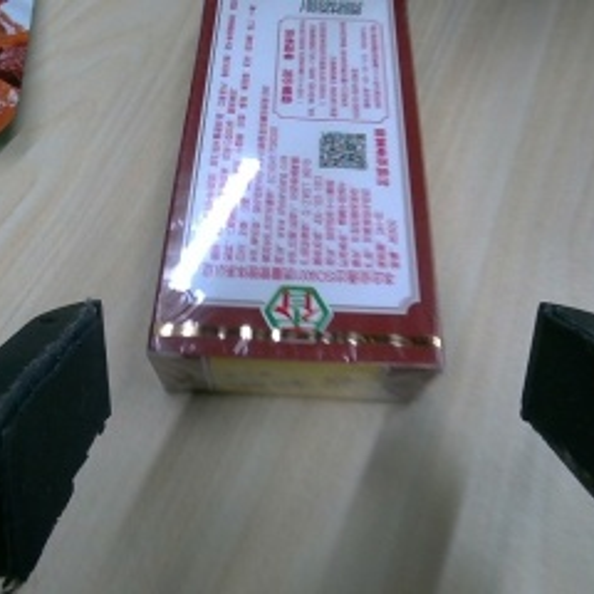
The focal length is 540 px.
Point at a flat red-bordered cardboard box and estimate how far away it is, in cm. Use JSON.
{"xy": [298, 186], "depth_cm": 12.3}
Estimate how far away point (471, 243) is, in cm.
14.4
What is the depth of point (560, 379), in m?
0.086
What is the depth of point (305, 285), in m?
0.111
